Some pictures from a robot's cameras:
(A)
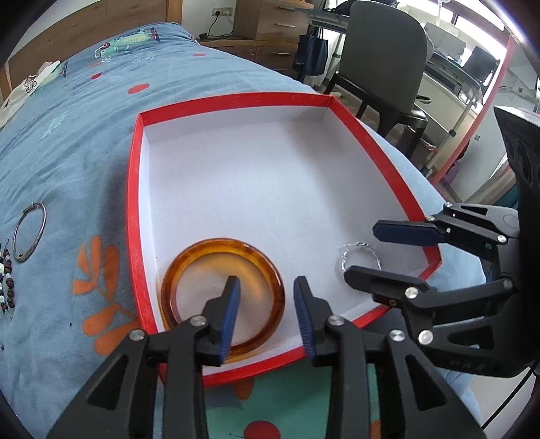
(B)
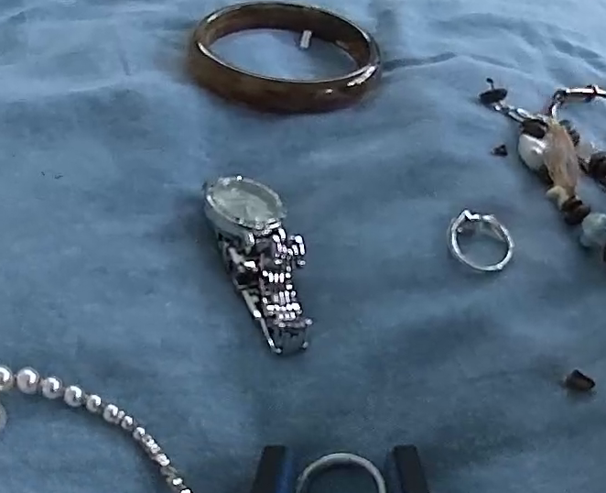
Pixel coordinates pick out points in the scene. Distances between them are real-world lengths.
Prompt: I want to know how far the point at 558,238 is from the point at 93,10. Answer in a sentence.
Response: It comes to 217 mm.

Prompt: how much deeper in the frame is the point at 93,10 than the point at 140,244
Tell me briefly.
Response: 84 mm behind.

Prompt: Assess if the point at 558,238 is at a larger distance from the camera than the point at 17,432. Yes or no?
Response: yes

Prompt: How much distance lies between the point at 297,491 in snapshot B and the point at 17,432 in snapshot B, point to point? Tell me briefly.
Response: ~64 mm

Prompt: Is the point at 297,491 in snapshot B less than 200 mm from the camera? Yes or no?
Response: yes

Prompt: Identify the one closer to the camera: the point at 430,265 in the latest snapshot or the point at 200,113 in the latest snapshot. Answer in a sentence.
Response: It looks like the point at 430,265 in the latest snapshot is nearer.

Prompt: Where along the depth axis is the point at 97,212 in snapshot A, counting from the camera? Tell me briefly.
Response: 128 mm, roughly.

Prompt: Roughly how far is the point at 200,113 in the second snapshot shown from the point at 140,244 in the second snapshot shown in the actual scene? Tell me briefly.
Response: 56 mm

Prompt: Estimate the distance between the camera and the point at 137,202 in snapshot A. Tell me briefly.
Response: About 119 mm.

